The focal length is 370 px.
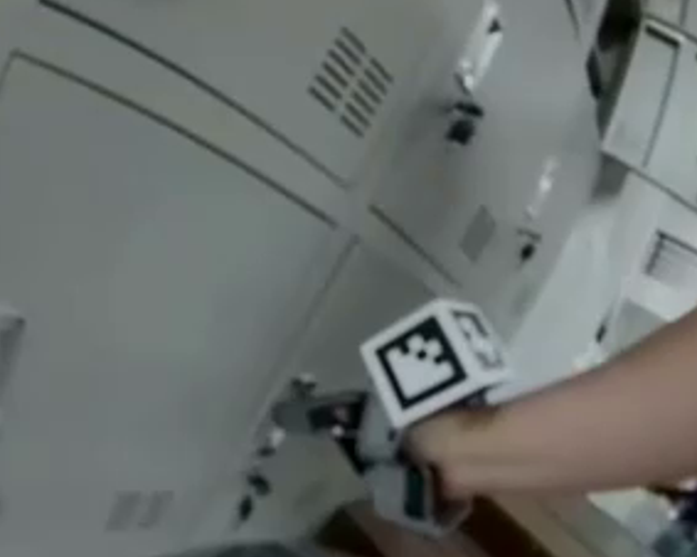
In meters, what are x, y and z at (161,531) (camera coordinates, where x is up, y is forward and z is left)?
(-0.292, 0.327, 0.208)

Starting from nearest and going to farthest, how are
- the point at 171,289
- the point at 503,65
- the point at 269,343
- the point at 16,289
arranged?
1. the point at 16,289
2. the point at 171,289
3. the point at 269,343
4. the point at 503,65

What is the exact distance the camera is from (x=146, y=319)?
245 mm

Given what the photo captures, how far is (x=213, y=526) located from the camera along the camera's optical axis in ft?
1.353

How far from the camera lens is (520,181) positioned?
54.7 cm

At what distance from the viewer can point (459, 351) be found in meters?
0.247

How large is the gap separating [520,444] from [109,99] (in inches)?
13.57

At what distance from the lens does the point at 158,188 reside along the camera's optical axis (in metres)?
0.223

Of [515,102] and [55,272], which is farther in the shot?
[515,102]

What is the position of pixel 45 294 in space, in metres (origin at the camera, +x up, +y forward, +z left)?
(-0.001, 0.188, 0.190)

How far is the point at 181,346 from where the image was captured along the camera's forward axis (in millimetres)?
273

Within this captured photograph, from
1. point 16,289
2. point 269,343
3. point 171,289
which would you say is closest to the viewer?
point 16,289

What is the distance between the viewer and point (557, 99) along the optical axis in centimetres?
54.4

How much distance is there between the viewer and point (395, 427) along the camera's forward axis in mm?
247

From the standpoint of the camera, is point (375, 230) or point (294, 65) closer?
point (294, 65)

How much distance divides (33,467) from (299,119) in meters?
0.353

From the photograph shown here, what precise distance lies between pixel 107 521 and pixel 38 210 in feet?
1.035

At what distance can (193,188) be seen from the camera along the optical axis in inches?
9.45

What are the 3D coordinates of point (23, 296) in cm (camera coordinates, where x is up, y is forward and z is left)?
(-0.2, 17.8, 20.0)

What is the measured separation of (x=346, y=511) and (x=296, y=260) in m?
0.520

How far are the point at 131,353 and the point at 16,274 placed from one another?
104mm

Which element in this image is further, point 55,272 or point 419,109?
point 419,109

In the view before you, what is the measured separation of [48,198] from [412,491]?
12.71 inches
